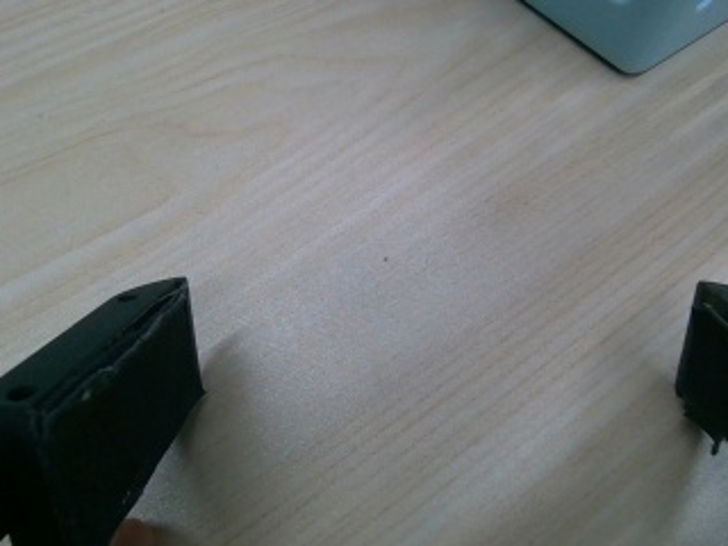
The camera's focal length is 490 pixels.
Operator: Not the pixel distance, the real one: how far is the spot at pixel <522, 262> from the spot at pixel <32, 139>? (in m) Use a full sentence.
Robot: The straight-line distance between the spot at pixel <522, 262> and the spot at pixel <32, 139> is 0.124 m.
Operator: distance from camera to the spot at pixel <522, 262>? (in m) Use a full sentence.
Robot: Relative to the camera, the spot at pixel <522, 262> sits at a depth of 0.105 m.
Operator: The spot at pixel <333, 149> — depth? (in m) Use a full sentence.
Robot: Seen from the camera, the spot at pixel <333, 149> lies at a depth of 0.122 m.
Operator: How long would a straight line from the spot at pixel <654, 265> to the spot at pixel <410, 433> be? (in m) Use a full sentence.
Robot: The distance separating the spot at pixel <654, 265> and the spot at pixel <410, 433> is roughly 0.064 m.
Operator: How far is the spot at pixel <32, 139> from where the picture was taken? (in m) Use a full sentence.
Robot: From the lens, the spot at pixel <32, 139> is about 0.129 m away.
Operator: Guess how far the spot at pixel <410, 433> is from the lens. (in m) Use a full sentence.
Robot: Measured from the camera, the spot at pixel <410, 433> is 0.090 m away.
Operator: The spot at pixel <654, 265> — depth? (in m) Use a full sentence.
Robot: The distance between the lens and the spot at pixel <654, 265> is 0.103 m.
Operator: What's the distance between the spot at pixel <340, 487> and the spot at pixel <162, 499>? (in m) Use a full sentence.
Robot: The segment joining the spot at pixel <340, 487> and the spot at pixel <162, 499> has a length of 0.031 m.
